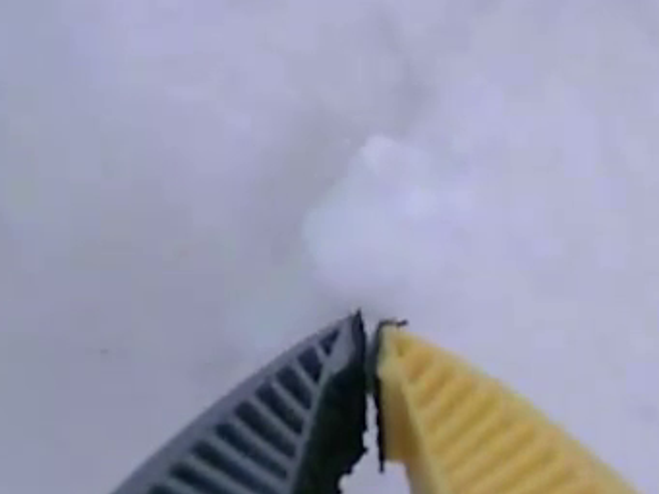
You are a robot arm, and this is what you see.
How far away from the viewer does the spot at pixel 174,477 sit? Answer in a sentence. The spot at pixel 174,477 lies at roughly 10.0 centimetres from the camera.
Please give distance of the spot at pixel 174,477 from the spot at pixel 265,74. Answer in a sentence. The direct distance between the spot at pixel 174,477 and the spot at pixel 265,74 works out to 6.8 centimetres.
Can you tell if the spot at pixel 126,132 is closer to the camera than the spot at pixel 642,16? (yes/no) no
